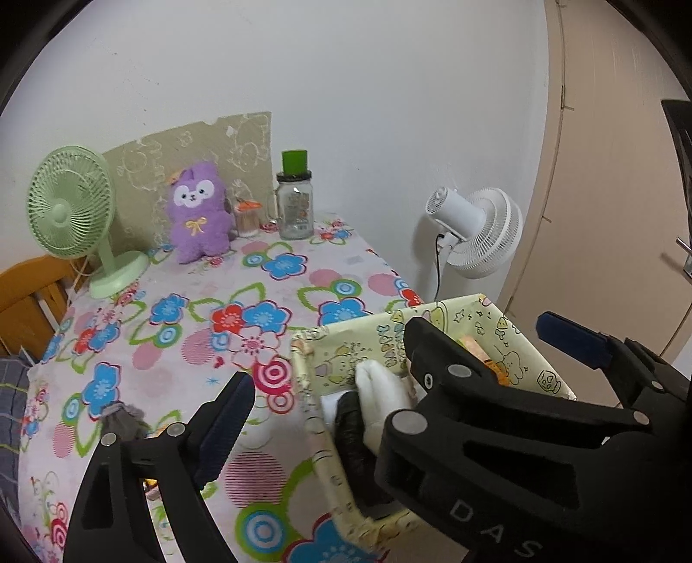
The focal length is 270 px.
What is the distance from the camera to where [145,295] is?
1.279 feet

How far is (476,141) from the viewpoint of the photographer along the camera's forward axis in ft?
2.32

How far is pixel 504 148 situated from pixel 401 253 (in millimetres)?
595

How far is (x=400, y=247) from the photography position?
2.844 ft

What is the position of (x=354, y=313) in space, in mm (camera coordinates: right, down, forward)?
(9, 16, 375)

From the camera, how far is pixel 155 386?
25.2 cm

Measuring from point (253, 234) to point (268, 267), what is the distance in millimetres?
162

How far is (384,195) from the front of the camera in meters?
0.73

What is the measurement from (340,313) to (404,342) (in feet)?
0.85

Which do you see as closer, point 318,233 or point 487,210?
point 318,233

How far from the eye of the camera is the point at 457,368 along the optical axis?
7.3cm

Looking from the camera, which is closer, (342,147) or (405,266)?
(342,147)

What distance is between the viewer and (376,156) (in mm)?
647

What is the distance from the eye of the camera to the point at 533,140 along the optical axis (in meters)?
0.76

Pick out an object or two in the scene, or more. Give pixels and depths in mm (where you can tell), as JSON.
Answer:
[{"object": "wooden chair", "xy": [30, 295]}, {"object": "purple plush", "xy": [199, 212], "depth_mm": 453}, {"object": "toothpick holder", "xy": [248, 219], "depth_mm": 542}, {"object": "yellow cartoon-print storage box", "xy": [480, 321], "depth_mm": 252}, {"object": "green desk fan", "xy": [69, 208]}]

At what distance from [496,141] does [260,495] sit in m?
1.12

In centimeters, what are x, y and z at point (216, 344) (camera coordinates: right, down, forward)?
(-17.4, 5.4, 31.6)
